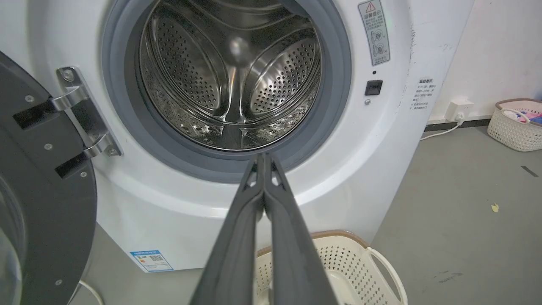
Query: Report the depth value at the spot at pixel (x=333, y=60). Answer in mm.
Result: 271 millimeters
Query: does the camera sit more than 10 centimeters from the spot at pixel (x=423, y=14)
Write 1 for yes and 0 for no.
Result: 1
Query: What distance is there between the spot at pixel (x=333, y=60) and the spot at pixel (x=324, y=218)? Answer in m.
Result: 0.321 meters
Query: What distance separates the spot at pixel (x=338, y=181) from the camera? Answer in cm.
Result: 38.6 centimeters
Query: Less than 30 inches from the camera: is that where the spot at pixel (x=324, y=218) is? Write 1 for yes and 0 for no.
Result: 1
